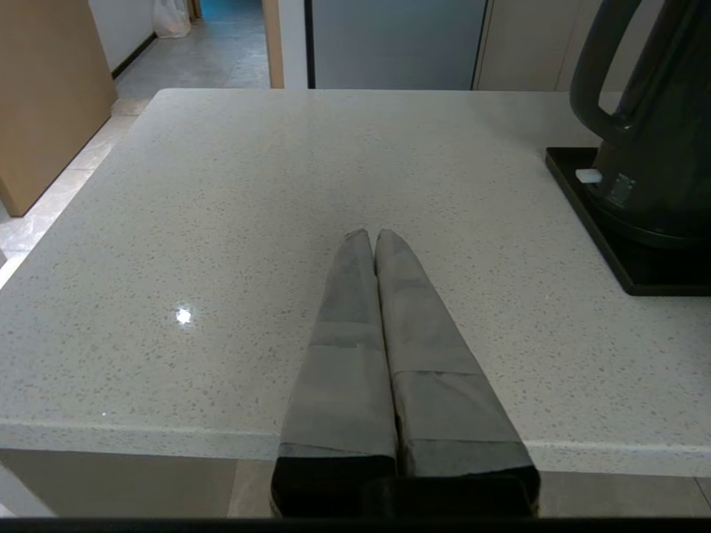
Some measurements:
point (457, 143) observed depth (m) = 0.648
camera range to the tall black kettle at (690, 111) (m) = 0.411
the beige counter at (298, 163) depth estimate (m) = 0.604
